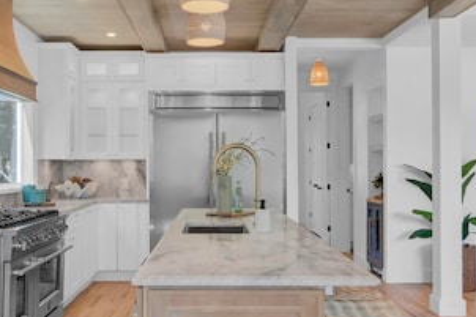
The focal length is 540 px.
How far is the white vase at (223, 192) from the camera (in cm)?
343.6
